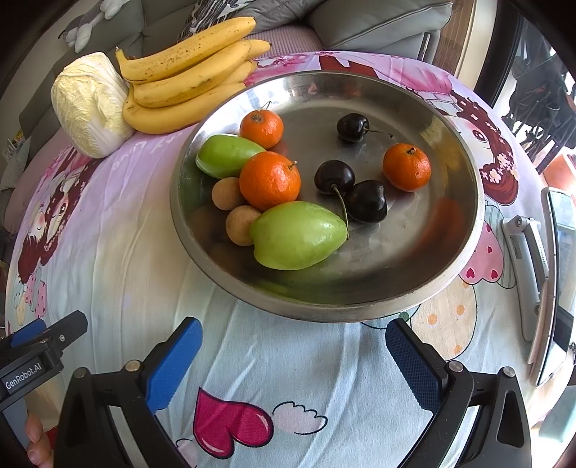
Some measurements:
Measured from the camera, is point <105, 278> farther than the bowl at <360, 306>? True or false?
True.
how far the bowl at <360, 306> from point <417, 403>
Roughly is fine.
77 millimeters.
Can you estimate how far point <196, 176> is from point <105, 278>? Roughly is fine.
126 millimeters.
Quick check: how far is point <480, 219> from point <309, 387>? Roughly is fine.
144 millimeters.
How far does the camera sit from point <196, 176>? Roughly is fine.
150 millimeters.
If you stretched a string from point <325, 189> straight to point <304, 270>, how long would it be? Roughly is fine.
55 millimeters.
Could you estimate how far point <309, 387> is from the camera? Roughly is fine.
106 millimeters.
